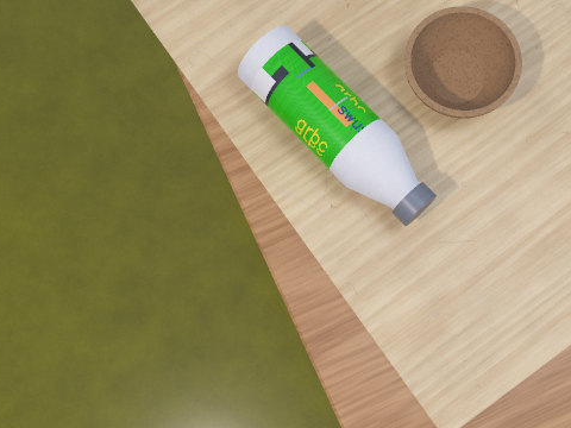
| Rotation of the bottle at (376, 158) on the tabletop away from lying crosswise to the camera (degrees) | 47 |
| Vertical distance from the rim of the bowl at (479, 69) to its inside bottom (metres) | 0.030 |
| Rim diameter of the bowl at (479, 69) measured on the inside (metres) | 0.073 |
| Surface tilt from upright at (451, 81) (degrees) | 90 |
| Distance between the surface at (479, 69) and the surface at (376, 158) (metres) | 0.119 |
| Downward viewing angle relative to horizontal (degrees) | 77 |
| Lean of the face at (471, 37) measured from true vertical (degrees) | 35 |
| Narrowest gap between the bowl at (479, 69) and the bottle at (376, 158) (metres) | 0.029 |
